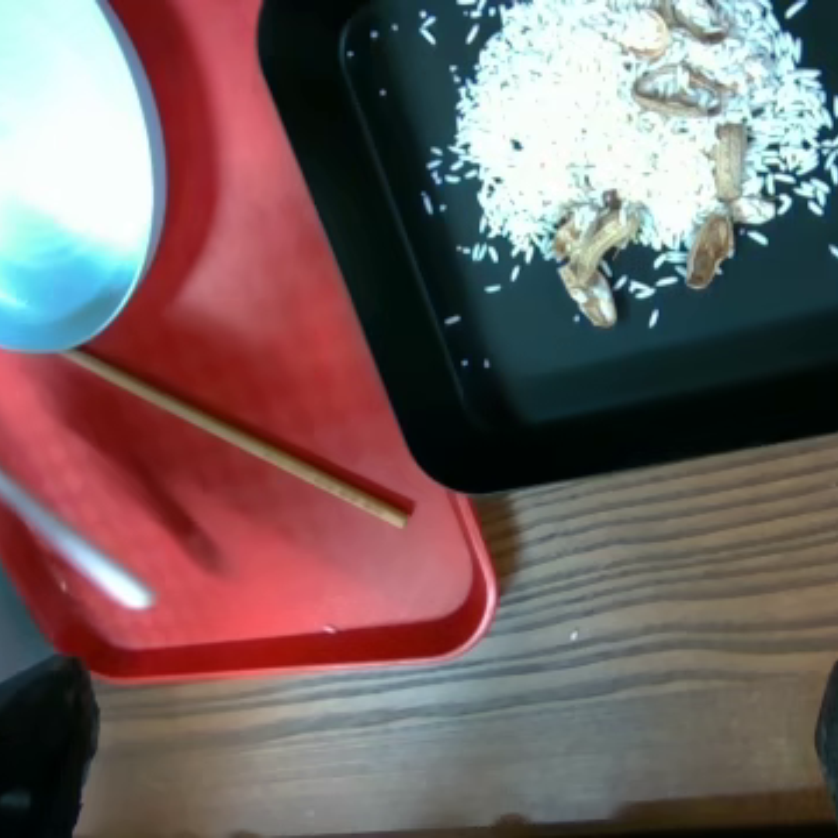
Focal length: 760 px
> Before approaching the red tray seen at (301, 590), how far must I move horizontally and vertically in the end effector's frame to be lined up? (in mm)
80 mm to the left and 167 mm down
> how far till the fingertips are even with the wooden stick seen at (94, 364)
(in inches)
10.7 in
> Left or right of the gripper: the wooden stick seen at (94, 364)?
left
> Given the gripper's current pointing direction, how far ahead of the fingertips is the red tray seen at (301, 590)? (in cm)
23.9 cm
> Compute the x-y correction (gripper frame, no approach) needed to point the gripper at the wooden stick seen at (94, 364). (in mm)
178 mm to the left and 57 mm down
